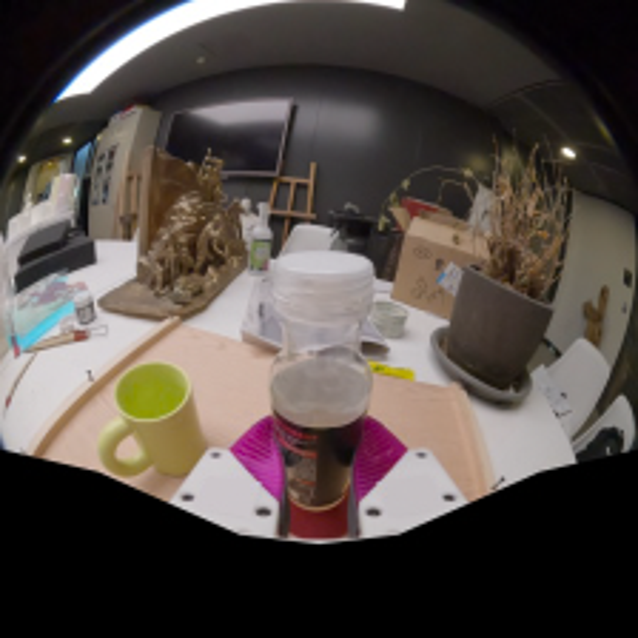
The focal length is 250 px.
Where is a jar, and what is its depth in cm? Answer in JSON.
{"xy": [320, 380], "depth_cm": 9.4}
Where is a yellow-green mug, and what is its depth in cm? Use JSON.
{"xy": [155, 403], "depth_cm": 20.8}
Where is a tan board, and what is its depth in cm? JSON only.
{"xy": [229, 377], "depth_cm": 34.1}
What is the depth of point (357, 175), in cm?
205.2
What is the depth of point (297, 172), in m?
2.097
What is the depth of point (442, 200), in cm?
202.5
